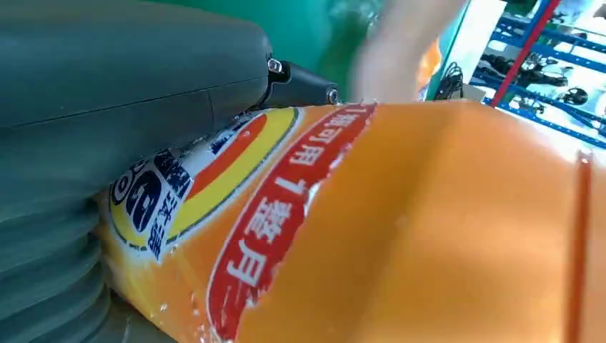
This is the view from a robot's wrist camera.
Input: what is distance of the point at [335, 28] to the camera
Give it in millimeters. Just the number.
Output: 337
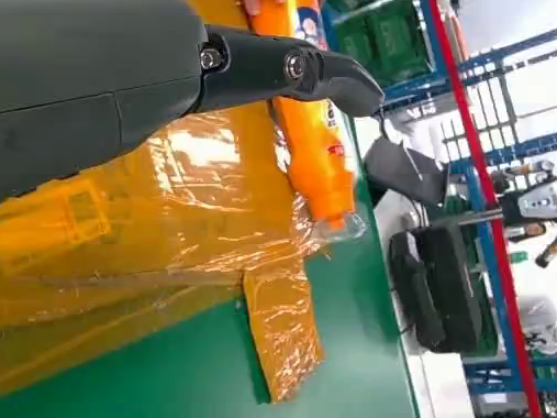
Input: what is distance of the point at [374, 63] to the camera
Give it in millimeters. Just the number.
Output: 2455
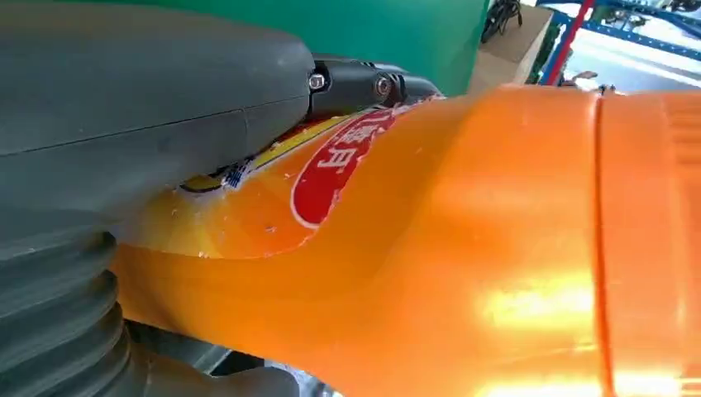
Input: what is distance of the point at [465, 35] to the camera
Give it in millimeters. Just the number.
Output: 750
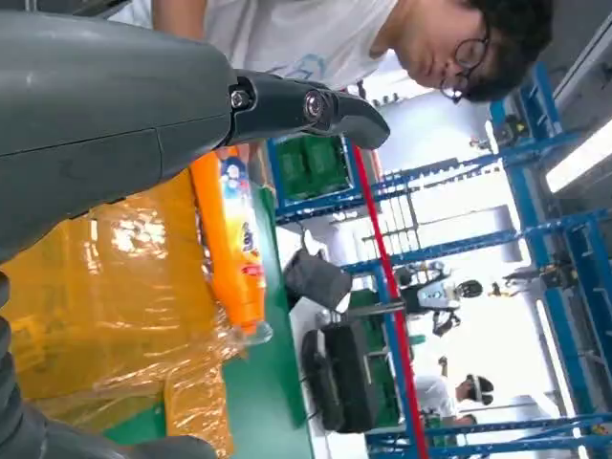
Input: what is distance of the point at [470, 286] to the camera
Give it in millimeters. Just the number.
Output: 3601
